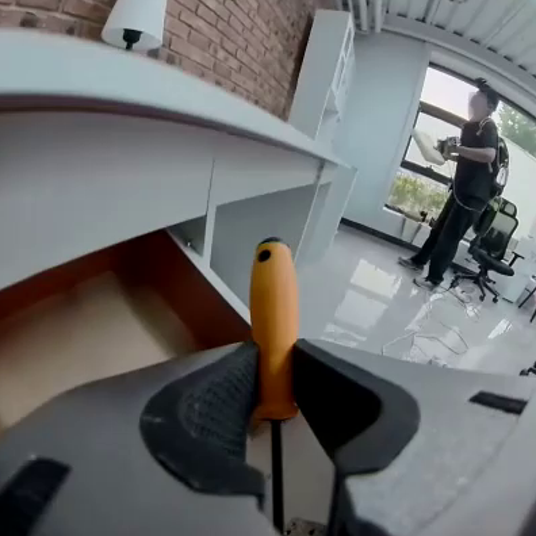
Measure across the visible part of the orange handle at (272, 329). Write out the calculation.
Real size ≈ 2.4 cm
Endpoints: (252, 330), (298, 328)
Size in pixels = √((298 − 252)² + (330 − 328)²) = 46 px
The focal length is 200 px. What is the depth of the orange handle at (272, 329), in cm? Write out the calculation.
Distance from the camera = focal length × real size / size in pixels = 200 × 2.4 / 46 = 10.4 cm
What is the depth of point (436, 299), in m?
1.491
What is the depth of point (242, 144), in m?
0.204
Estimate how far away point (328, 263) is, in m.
1.671
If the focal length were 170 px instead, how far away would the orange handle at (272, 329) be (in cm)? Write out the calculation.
Distance from the camera = focal length × real size / size in pixels = 170 × 2.4 / 46 = 8.9 cm
